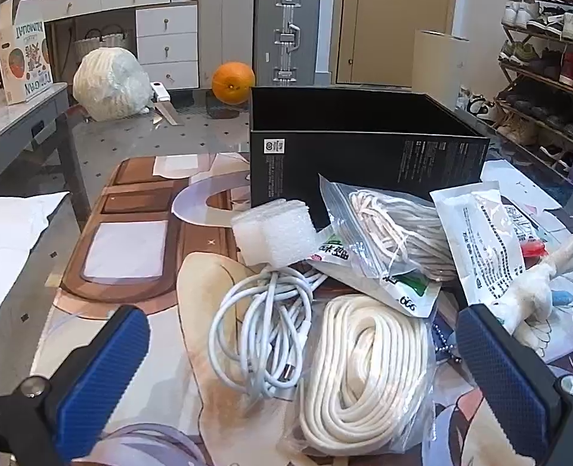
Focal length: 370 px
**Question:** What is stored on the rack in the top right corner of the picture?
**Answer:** Shoes

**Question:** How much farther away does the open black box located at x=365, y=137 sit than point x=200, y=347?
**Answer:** 4.9 cm

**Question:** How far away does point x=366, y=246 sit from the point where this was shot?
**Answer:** 18.6 cm

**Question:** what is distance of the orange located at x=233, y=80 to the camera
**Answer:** 47.7 cm

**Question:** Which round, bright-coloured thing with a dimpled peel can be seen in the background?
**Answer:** It is an orange.

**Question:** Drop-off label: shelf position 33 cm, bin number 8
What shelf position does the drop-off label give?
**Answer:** 33 cm

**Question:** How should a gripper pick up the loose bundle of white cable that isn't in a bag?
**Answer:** Grip it around its gathered middle so that the loops don't come loose or snag.

